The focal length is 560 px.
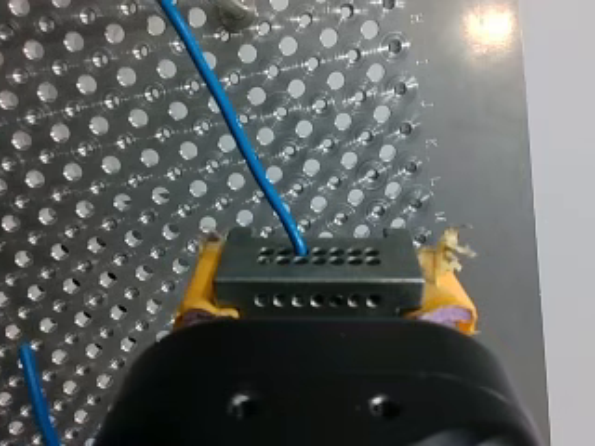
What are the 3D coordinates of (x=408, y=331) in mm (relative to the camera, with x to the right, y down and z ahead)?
(17, 16, 82)

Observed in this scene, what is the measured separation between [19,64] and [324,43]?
0.148 meters

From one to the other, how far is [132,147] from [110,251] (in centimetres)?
5.9

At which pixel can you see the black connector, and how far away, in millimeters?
(315, 272), 118 millimeters

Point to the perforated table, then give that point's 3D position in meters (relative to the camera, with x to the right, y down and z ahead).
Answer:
(64, 186), at (-0.121, -0.019, 0.294)

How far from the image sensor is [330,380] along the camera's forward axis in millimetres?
75

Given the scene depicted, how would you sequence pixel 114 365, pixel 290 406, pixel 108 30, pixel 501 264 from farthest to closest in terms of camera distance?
pixel 114 365 > pixel 501 264 > pixel 108 30 > pixel 290 406

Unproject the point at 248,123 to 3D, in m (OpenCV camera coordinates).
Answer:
(-0.025, -0.051, 0.284)

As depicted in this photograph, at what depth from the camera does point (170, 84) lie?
27.9 centimetres

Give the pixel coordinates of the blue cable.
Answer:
(235, 131)

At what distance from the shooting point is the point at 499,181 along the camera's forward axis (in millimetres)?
293

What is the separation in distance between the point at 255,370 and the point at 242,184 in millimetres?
222

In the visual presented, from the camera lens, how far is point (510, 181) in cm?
29.3

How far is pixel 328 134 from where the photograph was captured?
28.6 cm

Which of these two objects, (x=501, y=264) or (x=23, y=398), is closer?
(x=501, y=264)

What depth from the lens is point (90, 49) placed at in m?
0.275

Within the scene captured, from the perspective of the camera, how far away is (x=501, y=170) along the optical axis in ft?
0.954

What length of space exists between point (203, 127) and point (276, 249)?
0.573 feet

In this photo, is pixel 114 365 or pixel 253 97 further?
pixel 114 365

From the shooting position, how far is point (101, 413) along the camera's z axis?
1.092 feet
